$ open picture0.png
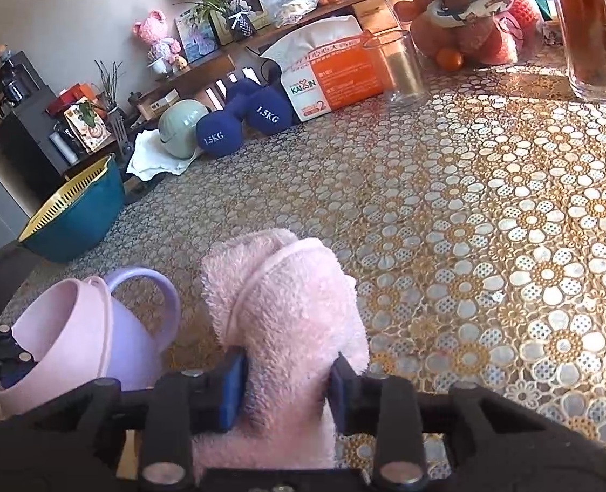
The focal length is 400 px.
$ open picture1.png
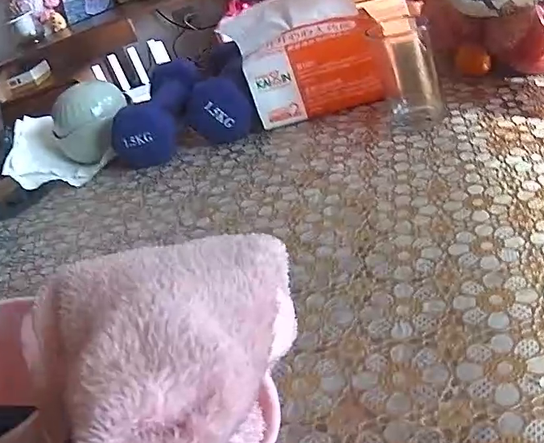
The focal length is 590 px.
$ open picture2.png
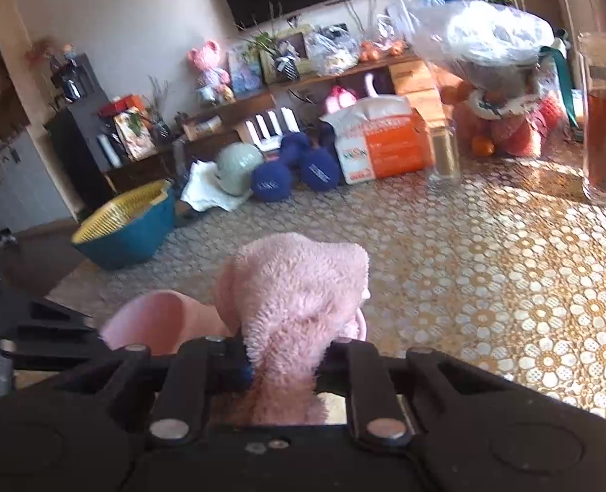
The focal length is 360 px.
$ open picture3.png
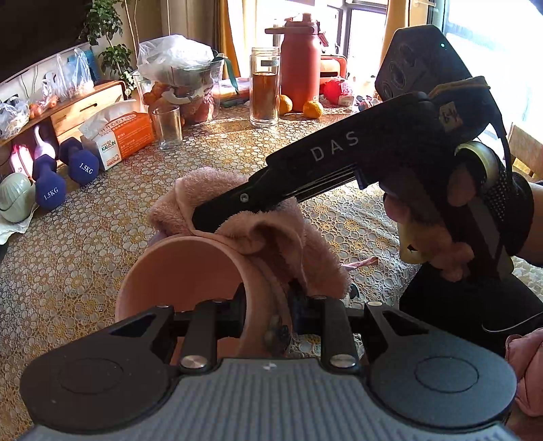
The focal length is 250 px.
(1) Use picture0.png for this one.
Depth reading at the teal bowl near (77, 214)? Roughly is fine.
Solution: 462 mm.
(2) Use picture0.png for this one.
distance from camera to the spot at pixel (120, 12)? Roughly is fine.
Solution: 1800 mm.
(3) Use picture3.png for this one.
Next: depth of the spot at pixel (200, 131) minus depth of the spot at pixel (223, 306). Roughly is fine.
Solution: 398 mm.
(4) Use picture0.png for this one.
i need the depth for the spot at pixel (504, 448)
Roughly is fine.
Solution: 57 mm.
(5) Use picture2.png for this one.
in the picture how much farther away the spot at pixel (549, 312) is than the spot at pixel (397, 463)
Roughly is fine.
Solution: 183 mm.
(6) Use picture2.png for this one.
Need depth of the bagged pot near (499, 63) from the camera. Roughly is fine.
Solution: 353 mm.
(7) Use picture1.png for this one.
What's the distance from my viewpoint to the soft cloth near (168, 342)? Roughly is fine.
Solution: 115 mm.
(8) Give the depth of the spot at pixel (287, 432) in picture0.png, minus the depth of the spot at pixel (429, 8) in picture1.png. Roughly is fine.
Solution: -419 mm.
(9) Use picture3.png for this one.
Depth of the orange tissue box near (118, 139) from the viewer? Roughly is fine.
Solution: 387 mm.
